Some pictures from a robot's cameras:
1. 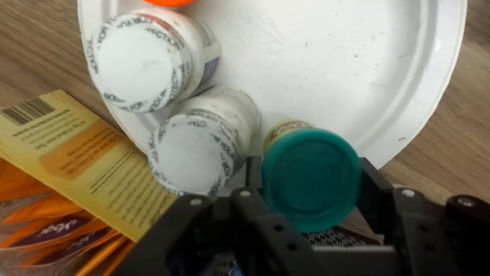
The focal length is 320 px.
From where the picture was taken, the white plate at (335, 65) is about 0.20m away.
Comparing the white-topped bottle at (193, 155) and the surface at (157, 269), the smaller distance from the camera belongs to the surface at (157, 269).
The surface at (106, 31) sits 0.13m from the camera.
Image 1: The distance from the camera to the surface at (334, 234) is 0.22m.
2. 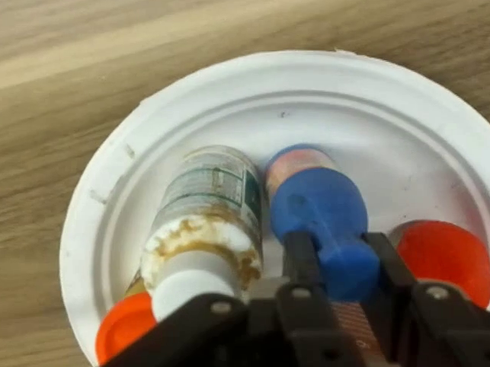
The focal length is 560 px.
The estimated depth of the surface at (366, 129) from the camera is 0.24m.
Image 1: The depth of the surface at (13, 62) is 0.22m.
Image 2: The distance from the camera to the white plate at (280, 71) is 0.22m.
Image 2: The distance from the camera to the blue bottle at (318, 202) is 0.17m.
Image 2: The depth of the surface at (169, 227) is 0.18m.
